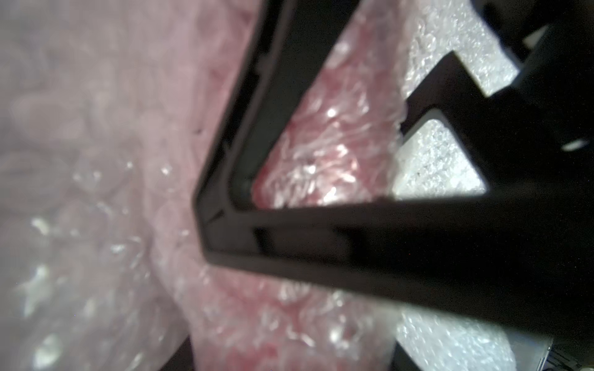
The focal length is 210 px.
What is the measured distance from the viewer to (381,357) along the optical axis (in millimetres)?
62

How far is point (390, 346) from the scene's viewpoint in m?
0.064

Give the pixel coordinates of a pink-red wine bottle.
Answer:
(320, 153)

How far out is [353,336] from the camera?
0.077 metres

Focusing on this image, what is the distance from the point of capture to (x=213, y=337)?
5.6 cm

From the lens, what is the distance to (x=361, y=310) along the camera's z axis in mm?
77

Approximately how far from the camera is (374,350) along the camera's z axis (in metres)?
0.063

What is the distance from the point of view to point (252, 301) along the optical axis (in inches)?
2.19
